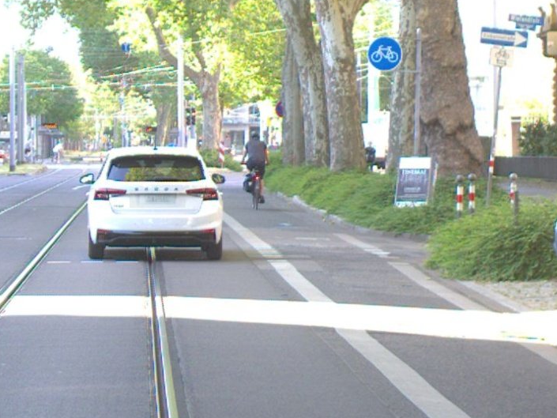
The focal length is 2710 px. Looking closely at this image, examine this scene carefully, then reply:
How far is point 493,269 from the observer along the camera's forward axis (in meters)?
31.3

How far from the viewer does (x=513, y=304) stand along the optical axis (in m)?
27.2

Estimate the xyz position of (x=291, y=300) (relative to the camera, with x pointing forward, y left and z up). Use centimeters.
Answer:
(2609, -13, -88)

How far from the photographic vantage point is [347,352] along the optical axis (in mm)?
19991

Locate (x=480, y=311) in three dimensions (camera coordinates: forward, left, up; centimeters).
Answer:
(2552, -189, -96)

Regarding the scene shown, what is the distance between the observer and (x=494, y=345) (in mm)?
21693

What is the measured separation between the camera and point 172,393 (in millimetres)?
16235

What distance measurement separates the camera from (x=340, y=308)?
24988mm

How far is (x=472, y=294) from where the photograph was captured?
93.0ft

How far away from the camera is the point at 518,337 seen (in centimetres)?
2287

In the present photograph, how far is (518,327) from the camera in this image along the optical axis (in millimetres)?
23745

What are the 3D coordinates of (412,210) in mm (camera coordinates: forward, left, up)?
(45633, -2242, -22)
